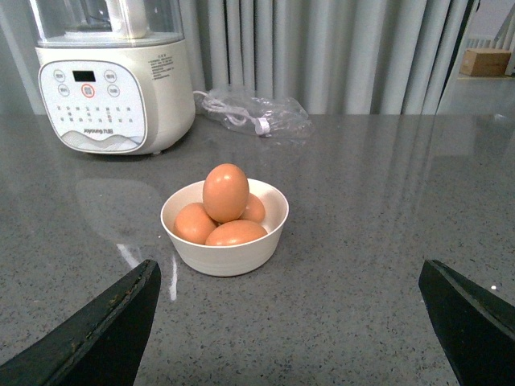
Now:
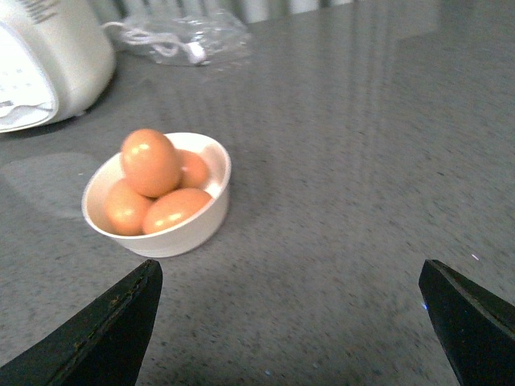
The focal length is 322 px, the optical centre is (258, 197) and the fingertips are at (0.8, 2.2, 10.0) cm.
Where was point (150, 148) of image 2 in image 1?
[231, 180]
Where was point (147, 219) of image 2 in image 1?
[210, 236]
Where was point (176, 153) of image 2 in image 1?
[247, 190]
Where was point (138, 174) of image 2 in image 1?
[214, 198]
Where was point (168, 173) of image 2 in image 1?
[238, 204]
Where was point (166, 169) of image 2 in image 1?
[238, 201]
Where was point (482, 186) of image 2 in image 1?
[511, 277]
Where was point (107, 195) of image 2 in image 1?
[182, 208]
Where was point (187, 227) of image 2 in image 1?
[241, 251]
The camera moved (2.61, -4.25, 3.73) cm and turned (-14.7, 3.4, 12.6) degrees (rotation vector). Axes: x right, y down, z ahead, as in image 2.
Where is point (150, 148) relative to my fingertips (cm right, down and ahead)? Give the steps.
Same point in image 1: (231, 180)
Lens distortion: small
Corrected for the turn = (231, 180) rotated by (14.7, -3.4, -12.6) degrees = (197, 103)
Shift in x = 197 − 150 = 47 px
Pixels from centre = 197 − 258 = -61 px
Depth = (focal length × move right − pixels from centre × move ahead) ÷ shift = (322 × 2.61 − (-61) × 3.73) ÷ 47 = (840.42 − (-227.53)) ÷ 47 = 1067.95 ÷ 47 = 22.7 cm
Right of the camera = (x − centre x) × depth ÷ focal length = (150 − 258) × 22.7 ÷ 322 = -7.6 cm
Down from the camera = (y − centre y) × depth ÷ focal length = (148 − 197) × 22.7 ÷ 322 = -3.5 cm
From the fingertips = (right, down, depth) − fingertips = (-7.6, -3.5, 22.7) − (0.8, 2.2, 10.0) = (-8.4, -5.7, 12.7) cm
Would the fingertips close on that exact spot? no
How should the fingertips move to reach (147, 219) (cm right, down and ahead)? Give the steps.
Same point in image 1: (210, 236)
Lens distortion: small
Corrected for the turn = (210, 236) rotated by (14.7, -3.4, -12.6) degrees = (191, 165)
Shift in y = 165 − 219 = -54 px
Pixels from centre = 165 − 197 = -32 px
Depth = (focal length × move down − pixels from centre × move ahead) ÷ shift = (322 × (-4.25) − (-32) × 3.73) ÷ (-54) = (-1368.5 − (-119.36)) ÷ (-54) = -1249.14 ÷ (-54) = 23.1 cm
Right of the camera = (x − centre x) × depth ÷ focal length = (147 − 258) × 23.1 ÷ 322 = -8.0 cm
Down from the camera = (y − centre y) × depth ÷ focal length = (219 − 197) × 23.1 ÷ 322 = 1.6 cm
From the fingertips = (right, down, depth) − fingertips = (-8.0, 1.6, 23.1) − (0.8, 2.2, 10.0) = (-8.8, -0.6, 13.1) cm
Would the fingertips close on that exact spot? no
